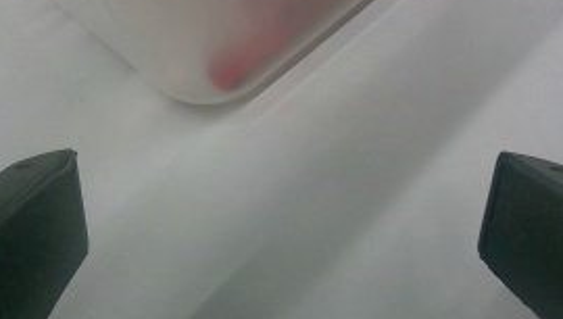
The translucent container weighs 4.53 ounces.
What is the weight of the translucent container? The translucent container weighs 4.53 ounces.
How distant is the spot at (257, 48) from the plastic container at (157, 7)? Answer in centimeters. 3.4
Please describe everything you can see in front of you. Two dark gripper fingers come in from the left and right edges, over a pale, whitish surface crossed by a broad diagonal shadow. At the top is the rounded corner of a translucent, whitish plastic container, with something red showing through it.
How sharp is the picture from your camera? The picture is rather soft and blurry, with little fine detail visible.
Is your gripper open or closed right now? It is open.
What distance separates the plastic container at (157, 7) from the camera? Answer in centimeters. 10.9
